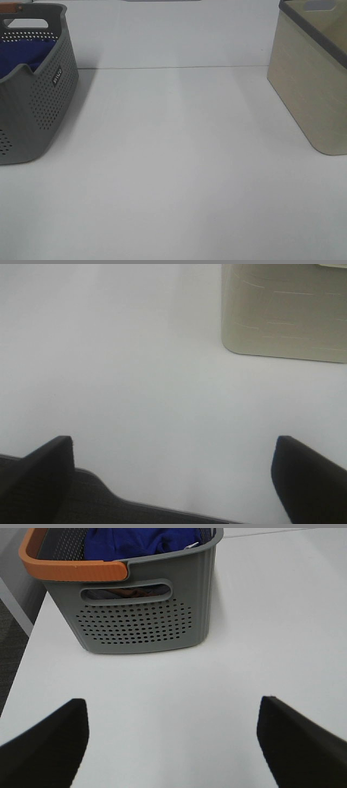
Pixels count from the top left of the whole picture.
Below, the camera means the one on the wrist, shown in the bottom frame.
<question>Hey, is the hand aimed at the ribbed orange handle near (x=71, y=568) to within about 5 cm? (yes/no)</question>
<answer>No.</answer>
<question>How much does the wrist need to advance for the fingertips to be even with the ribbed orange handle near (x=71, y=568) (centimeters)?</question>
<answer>23.7 cm.</answer>
